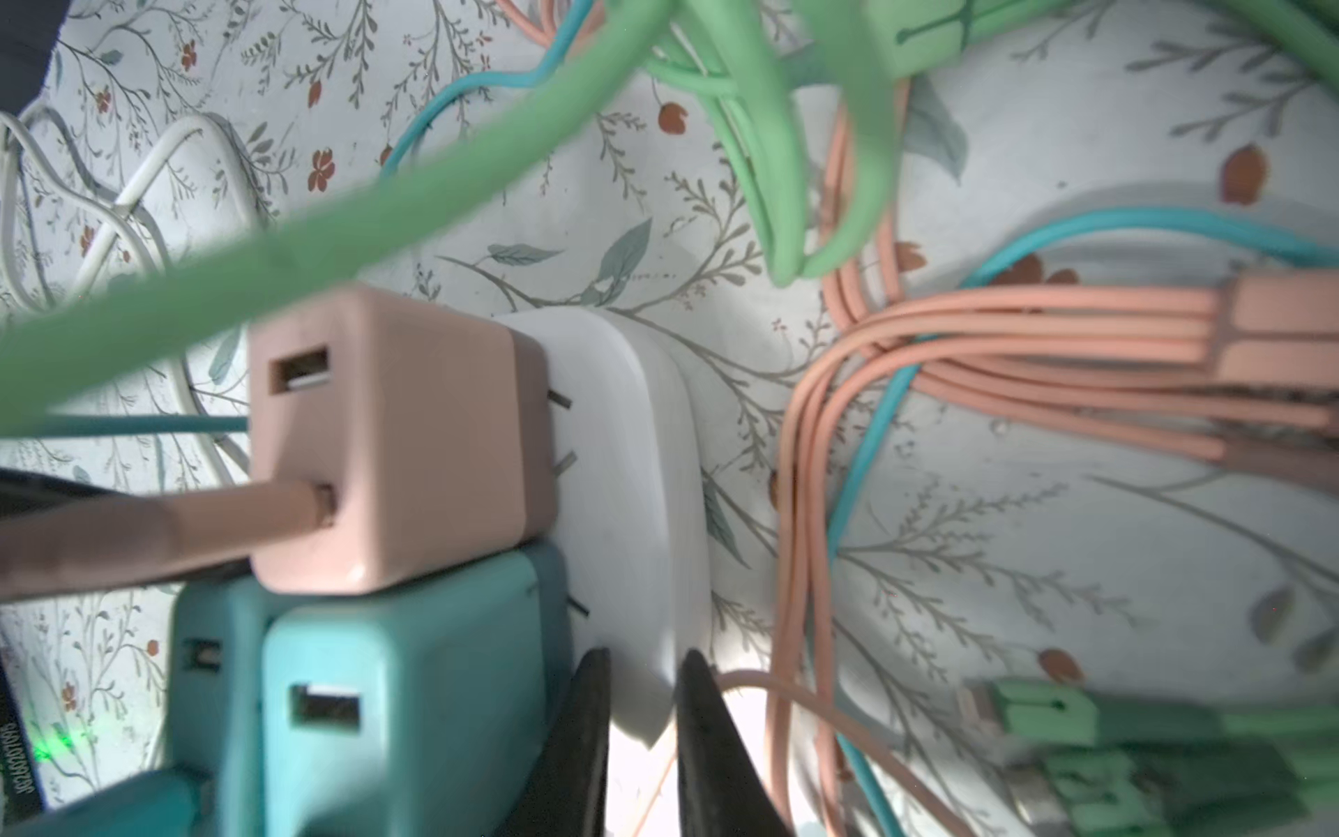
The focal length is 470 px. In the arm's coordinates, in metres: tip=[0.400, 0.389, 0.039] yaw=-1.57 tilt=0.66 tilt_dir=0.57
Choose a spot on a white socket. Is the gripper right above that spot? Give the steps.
White socket: at (630, 448)
Where the gripper would land: (642, 673)
Gap right in the picture ≈ -0.002 m
Gap up in the picture ≈ 0.043 m
Picture right, in the arm's axes = (cos(yaw), sin(yaw)) = (cos(-1.57), sin(-1.57)) = (0.001, -1.000)
Picture up, in the arm's axes = (-sin(yaw), cos(yaw)) = (1.000, 0.001)
Move = gap right × picture right + gap up × picture up = -0.002 × (0.001, -1.000) + 0.043 × (1.000, 0.001) = (0.043, 0.002) m
Goal = tip + move = (0.400, 0.389) + (0.043, 0.002) = (0.443, 0.391) m
Distance to move = √(0.043² + 0.002²) = 0.043 m
Lined up (within 0.02 m)? 0.043 ≥ 0.02, so no
